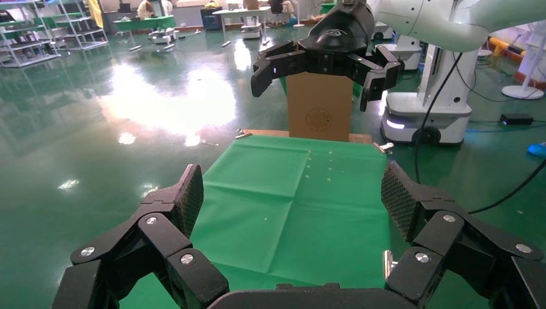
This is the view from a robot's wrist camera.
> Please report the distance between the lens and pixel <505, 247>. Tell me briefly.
About 3.5 inches from the camera.
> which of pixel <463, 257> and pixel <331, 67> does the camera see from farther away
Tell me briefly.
Pixel <331, 67>, it's more distant.
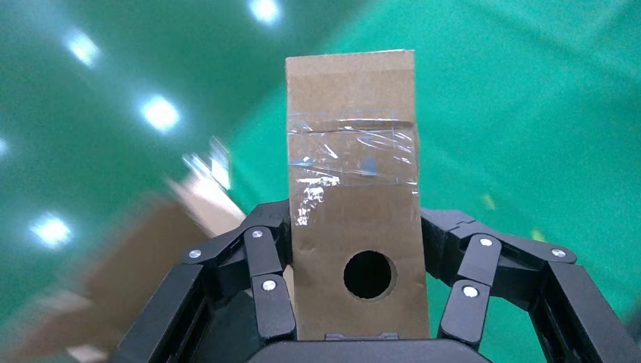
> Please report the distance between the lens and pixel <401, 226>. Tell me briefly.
About 4.9 inches from the camera.
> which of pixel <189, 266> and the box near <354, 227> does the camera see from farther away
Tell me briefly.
The box near <354, 227>, it's more distant.
